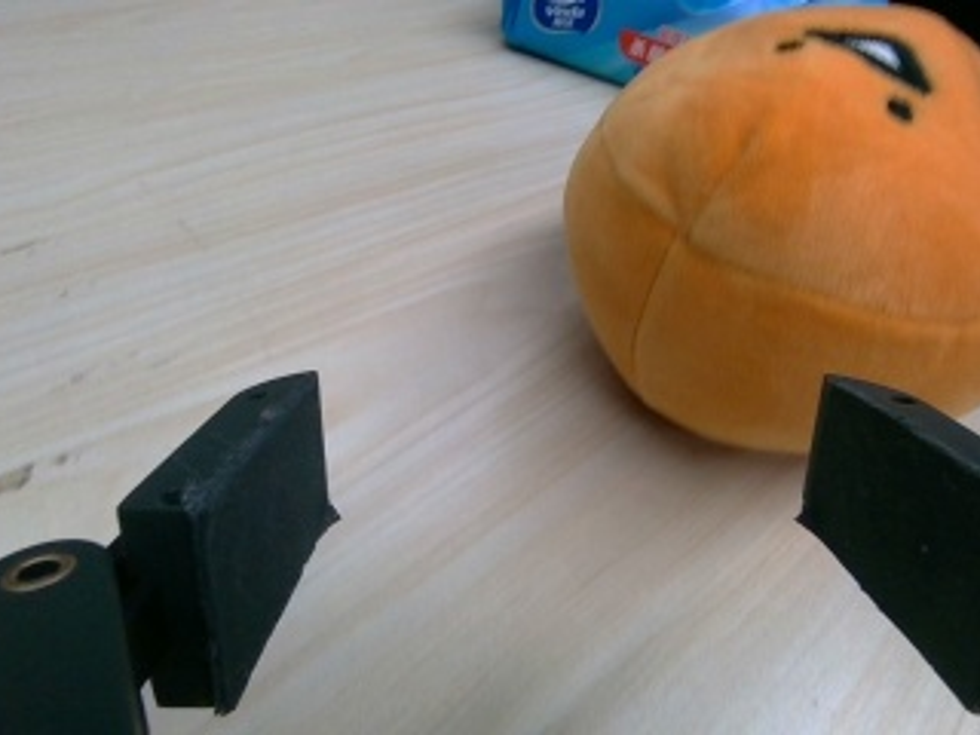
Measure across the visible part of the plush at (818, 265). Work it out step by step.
Physical span ≈ 10.4 cm
Opposite edges: (707, 437), (966, 40)
Span in the image = √((966 − 707)² + (437 − 40)²) = 474 px
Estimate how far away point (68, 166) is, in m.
0.228
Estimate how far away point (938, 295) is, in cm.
12.7
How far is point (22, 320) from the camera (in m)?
0.180
